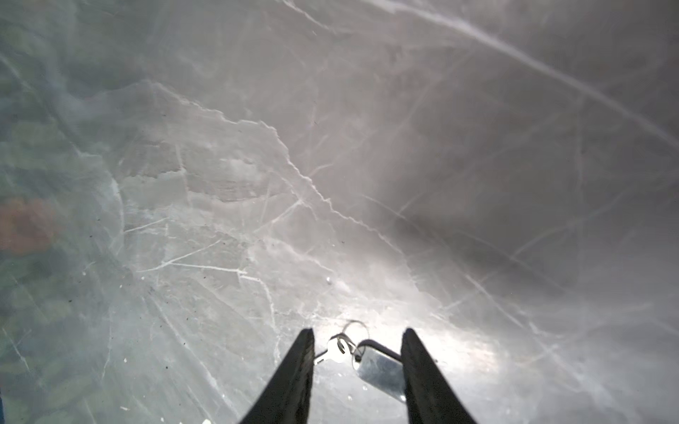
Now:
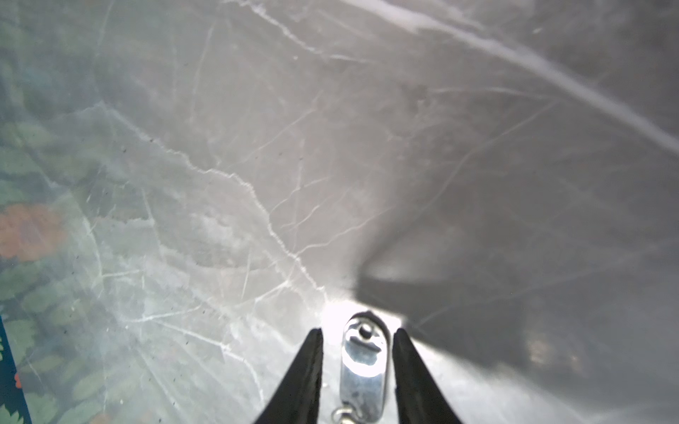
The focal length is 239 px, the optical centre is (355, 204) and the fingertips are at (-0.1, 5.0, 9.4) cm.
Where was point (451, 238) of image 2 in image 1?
[419, 144]
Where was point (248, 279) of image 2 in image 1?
[267, 205]
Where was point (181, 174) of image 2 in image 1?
[215, 127]
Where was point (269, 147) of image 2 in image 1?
[291, 97]
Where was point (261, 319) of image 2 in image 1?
[276, 237]
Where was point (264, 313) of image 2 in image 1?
[279, 232]
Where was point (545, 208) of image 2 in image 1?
[476, 113]
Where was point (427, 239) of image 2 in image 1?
[404, 147]
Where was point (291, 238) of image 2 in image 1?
[305, 164]
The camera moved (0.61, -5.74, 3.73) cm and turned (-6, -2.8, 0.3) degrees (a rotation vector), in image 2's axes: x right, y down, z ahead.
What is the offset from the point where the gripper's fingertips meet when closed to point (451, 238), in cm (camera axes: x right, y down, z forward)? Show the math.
In image 1: (419, 144)
Lens distortion: small
With the camera's turn undone = (419, 144) rotated by (6, 2.8, -0.3) degrees = (434, 115)
Shift in y = 115 - 238 = -123 px
Pixels from centre = 115 - 204 = -89 px
Depth = (focal length · move down - pixels from centre · move ahead) / shift = (239 · (-5.74) - (-89) · 3.73) / (-123) = (-1371.86 - (-331.97)) / (-123) = -1039.89 / (-123) = 8.5 cm
Right of the camera = (x - centre x) · depth / focal length = (451 - 355) · 8.5 / 239 = 3.4 cm
Down from the camera = (y - centre y) · depth / focal length = (238 - 204) · 8.5 / 239 = 1.2 cm
Offset = (right, down, depth) - fingertips = (3.4, 1.2, 8.5) - (-0.1, 5.0, 9.4) = (3.5, -3.8, -0.9) cm
Between the fingers? no
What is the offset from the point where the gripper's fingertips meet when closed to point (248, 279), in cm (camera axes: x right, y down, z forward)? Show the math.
In image 1: (267, 205)
Lens distortion: small
With the camera's turn undone = (267, 205) rotated by (6, 2.8, -0.3) degrees = (280, 181)
Shift in y = 181 - 279 = -98 px
Pixels from centre = 181 - 204 = -23 px
Depth = (focal length · move down - pixels from centre · move ahead) / shift = (239 · (-5.74) - (-23) · 3.73) / (-98) = (-1371.86 - (-85.79)) / (-98) = -1286.07 / (-98) = 13.1 cm
Right of the camera ≈ -5.9 cm
Down from the camera ≈ 3.9 cm
Offset = (right, down, depth) - fingertips = (-5.9, 3.9, 13.1) - (-0.1, 5.0, 9.4) = (-5.8, -1.1, 3.7) cm
Between the fingers? no
